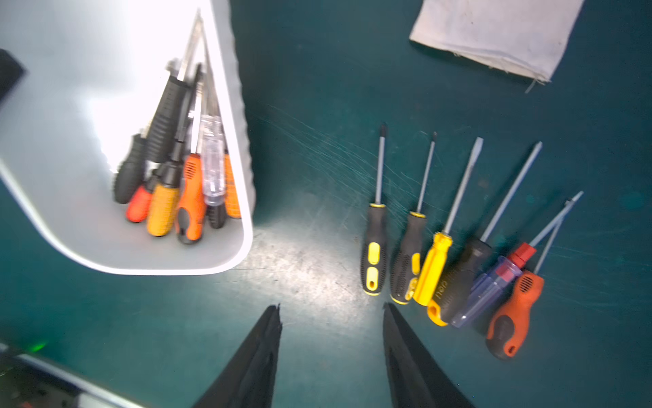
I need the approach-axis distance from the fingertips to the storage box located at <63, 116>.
0.171 metres
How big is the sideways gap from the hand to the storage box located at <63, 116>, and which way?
0.264 metres to the left
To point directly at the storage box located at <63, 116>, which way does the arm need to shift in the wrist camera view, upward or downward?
Up
